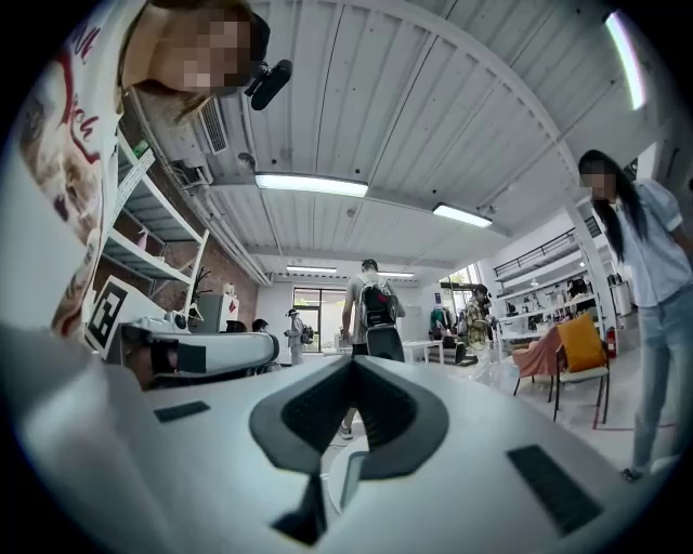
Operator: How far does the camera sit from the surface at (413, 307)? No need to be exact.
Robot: 535 cm.
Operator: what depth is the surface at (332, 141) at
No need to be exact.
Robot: 145 cm.
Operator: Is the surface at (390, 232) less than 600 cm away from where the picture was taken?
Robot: Yep.
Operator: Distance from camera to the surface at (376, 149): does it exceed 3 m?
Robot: Nope.
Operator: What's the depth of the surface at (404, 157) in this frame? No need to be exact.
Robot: 162 cm.
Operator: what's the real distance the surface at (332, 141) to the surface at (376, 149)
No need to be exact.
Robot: 49 cm.
